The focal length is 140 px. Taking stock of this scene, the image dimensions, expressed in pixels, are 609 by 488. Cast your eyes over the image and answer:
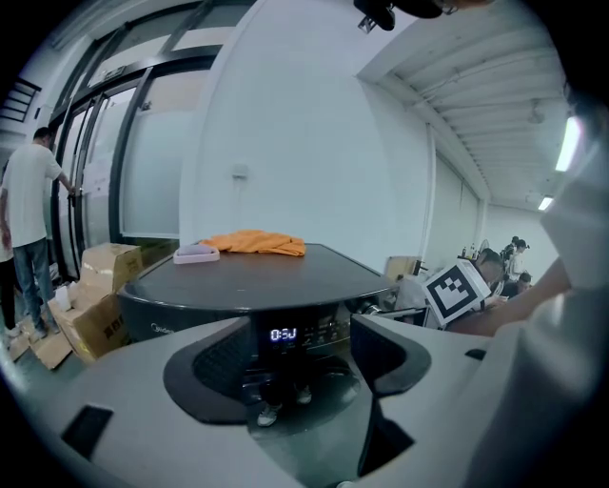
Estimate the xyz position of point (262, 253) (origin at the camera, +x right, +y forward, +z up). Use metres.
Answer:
(-0.145, 0.476, -0.028)

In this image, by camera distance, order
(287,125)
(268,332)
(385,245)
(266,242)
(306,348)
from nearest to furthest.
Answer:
(268,332), (306,348), (266,242), (287,125), (385,245)

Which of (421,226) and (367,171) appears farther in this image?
(421,226)

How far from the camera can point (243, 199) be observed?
0.855 meters

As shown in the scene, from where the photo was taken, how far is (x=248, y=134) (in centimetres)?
77.1

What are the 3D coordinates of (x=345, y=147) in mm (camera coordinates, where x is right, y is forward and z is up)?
(317, 969, 756)

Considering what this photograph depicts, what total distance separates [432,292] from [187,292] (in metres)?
0.375

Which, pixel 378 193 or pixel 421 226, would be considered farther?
pixel 421 226

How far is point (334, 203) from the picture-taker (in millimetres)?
1038

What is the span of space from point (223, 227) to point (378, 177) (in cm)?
128.1

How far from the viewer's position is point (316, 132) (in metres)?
0.887

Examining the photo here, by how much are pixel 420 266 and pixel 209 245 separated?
197.8 centimetres

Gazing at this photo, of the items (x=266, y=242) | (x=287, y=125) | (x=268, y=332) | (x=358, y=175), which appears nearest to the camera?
(x=268, y=332)

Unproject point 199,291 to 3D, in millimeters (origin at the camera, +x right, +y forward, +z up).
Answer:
(-182, 210, -80)

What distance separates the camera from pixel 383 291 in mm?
282

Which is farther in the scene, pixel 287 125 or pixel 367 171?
pixel 367 171

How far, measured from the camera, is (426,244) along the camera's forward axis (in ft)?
4.854

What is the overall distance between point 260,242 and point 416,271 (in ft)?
5.909

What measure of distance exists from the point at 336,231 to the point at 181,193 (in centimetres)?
110.4

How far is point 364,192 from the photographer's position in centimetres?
109.4

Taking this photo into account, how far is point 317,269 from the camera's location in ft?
1.259

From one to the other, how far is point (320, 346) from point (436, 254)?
2208 mm

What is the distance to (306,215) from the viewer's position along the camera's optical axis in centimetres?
99.9
